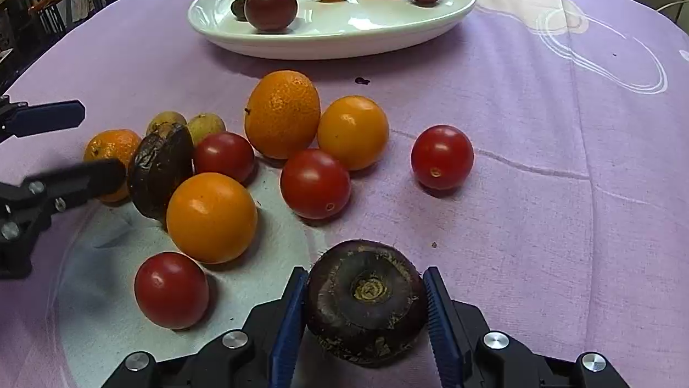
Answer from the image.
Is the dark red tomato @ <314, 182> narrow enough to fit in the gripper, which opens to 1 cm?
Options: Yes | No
No
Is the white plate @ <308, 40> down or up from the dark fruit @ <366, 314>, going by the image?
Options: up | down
up
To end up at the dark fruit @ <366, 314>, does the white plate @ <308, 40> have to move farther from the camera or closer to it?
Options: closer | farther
closer
